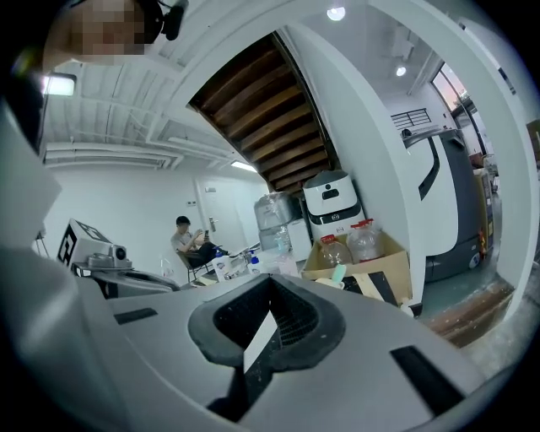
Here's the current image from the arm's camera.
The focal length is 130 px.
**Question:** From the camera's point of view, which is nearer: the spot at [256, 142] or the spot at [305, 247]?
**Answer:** the spot at [305, 247]

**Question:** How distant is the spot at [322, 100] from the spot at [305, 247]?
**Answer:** 1.71 m

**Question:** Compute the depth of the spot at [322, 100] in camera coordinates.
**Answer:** 1.20 m

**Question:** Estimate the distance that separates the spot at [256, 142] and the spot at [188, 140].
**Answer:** 1.11 m

